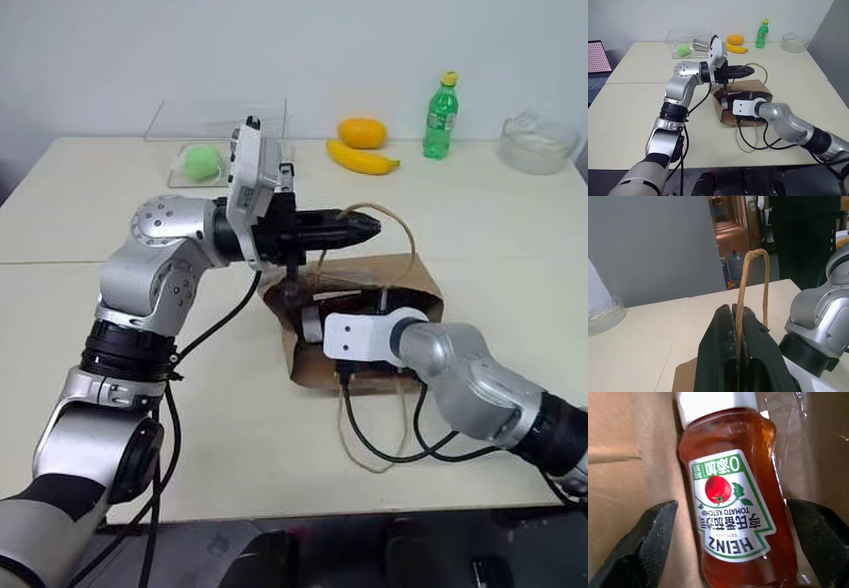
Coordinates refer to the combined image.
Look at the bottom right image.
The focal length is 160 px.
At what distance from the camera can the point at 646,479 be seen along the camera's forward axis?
0.093 m

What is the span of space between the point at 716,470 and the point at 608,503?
57 millimetres

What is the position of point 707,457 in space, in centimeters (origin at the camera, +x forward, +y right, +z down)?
(9.4, -0.5, -1.9)

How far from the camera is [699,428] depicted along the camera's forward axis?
0.312ft

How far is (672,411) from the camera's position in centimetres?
11.2

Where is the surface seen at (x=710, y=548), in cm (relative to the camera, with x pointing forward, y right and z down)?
(9.5, -0.3, 3.5)

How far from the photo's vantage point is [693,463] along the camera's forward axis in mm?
99

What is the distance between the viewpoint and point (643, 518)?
0.073 meters

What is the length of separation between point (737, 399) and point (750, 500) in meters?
0.056

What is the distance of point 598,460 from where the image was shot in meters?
0.076

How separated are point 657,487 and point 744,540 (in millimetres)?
60

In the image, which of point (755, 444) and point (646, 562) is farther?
point (755, 444)

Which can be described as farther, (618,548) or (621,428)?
(621,428)

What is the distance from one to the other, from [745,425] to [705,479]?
0.037 m

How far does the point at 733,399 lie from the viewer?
87 mm

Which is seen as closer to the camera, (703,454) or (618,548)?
(618,548)

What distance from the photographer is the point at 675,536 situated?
106 mm
